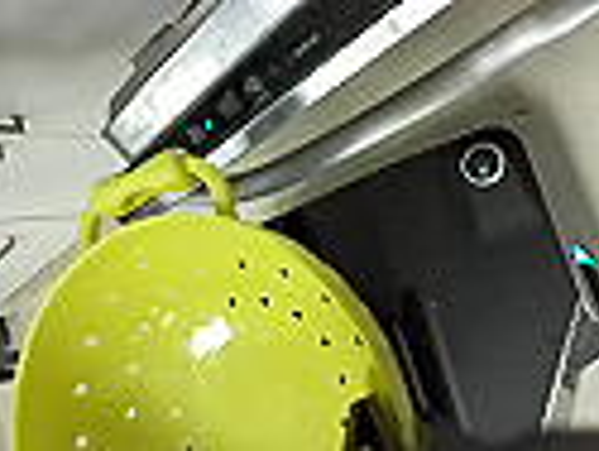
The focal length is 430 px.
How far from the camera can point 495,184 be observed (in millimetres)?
542

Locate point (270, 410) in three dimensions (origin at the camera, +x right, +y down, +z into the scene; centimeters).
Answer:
(-1.1, 7.3, 17.1)

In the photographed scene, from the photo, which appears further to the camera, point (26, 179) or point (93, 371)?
point (26, 179)

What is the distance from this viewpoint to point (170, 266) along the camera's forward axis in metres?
0.166

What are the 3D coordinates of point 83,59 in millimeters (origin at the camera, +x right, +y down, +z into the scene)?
(-358, -276, 740)

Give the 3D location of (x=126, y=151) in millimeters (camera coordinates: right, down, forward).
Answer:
(-198, -86, 510)

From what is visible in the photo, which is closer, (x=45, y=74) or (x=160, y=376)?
(x=160, y=376)

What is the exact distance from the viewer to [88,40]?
0.701 meters

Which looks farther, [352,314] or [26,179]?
[26,179]

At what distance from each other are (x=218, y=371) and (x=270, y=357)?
22 mm

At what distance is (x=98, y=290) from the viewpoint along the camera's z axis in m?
0.162

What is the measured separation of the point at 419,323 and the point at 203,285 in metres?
0.486

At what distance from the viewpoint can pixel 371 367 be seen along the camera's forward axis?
0.506 feet

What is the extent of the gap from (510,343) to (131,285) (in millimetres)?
505

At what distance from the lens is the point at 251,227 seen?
0.158 metres

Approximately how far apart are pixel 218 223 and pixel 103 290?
50mm

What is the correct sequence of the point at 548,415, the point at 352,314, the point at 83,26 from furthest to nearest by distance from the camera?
the point at 83,26
the point at 548,415
the point at 352,314

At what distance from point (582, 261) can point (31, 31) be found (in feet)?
2.691

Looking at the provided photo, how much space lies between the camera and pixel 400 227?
24.53 inches

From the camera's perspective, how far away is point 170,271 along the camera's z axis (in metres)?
0.167

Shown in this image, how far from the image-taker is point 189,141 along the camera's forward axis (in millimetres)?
523

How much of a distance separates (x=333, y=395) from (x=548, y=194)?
18.78 inches

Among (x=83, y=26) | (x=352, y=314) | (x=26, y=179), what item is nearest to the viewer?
(x=352, y=314)
